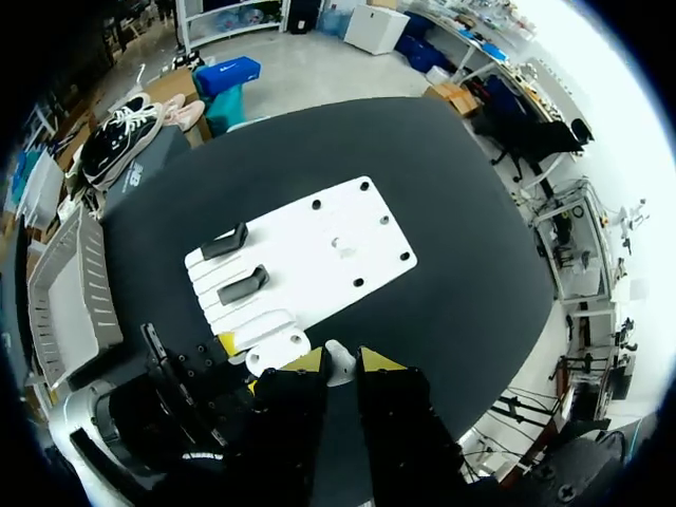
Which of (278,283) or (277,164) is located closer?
(278,283)

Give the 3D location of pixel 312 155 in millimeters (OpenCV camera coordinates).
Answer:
(-49, -176, 326)

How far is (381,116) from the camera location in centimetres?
37.9

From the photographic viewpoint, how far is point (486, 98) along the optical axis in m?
1.45

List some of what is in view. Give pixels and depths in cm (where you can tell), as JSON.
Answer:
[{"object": "small white earbud", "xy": [338, 356]}, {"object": "open case", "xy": [277, 354], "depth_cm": 14.4}]

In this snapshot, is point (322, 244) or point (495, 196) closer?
point (322, 244)

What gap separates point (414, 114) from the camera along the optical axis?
0.41 m

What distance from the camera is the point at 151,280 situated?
0.784ft

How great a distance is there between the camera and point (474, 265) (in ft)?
1.17

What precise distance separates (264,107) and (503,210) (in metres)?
1.53

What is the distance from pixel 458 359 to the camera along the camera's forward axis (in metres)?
0.32

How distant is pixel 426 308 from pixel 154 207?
465 millimetres

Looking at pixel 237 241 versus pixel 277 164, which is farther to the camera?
pixel 277 164

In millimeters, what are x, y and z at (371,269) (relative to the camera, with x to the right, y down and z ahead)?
(39, 6, 303)

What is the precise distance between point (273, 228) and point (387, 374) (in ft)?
0.81

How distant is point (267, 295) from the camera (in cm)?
26.8

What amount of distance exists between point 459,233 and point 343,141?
263 mm

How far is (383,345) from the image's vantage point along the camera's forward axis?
29.5cm
